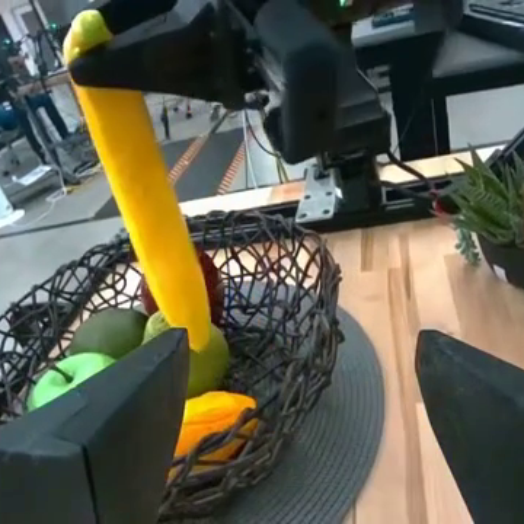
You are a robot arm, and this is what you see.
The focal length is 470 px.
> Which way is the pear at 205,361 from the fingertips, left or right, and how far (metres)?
0.054 metres left or so.
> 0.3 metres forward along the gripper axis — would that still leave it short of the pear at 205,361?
no
